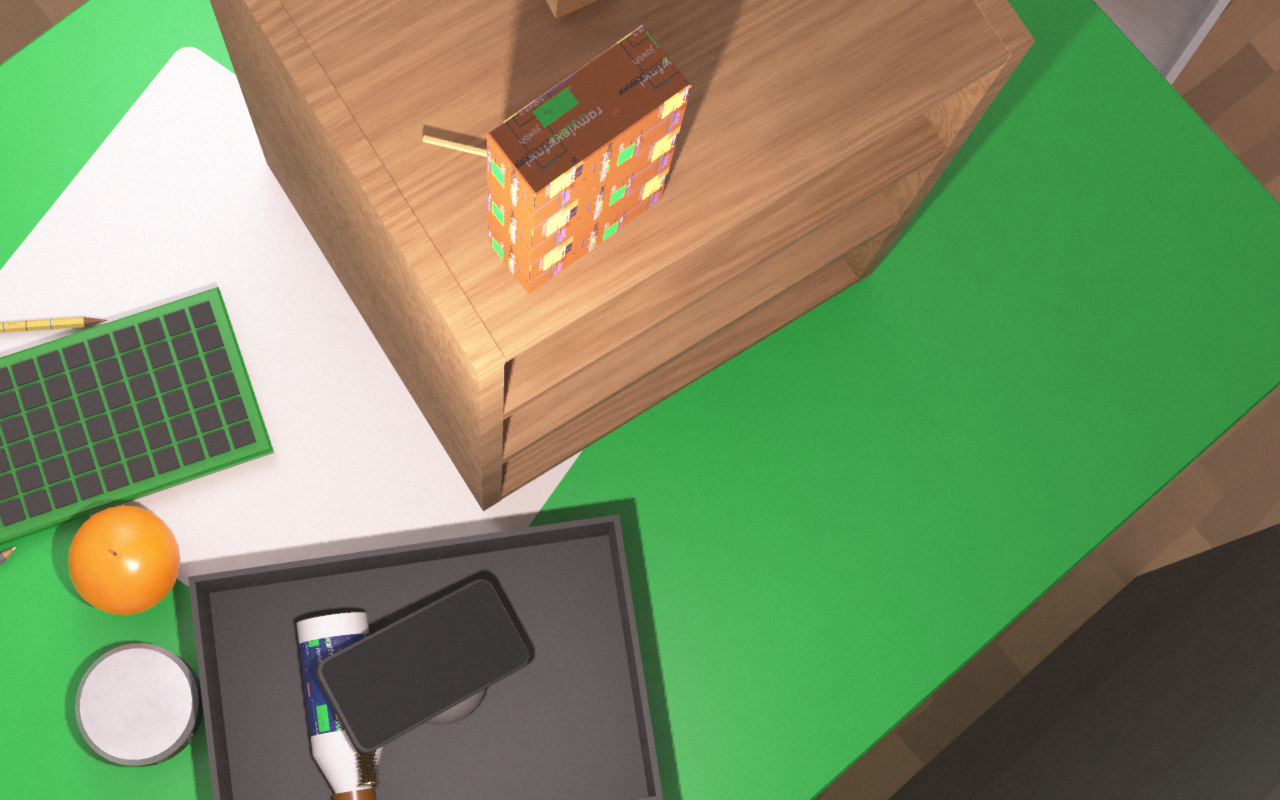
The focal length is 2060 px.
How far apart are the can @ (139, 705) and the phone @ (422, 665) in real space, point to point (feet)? approximately 0.7 ft
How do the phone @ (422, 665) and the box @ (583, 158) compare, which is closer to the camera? the box
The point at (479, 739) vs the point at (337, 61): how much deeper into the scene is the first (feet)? approximately 1.3 ft
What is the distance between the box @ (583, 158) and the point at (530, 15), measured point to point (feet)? approximately 0.7 ft
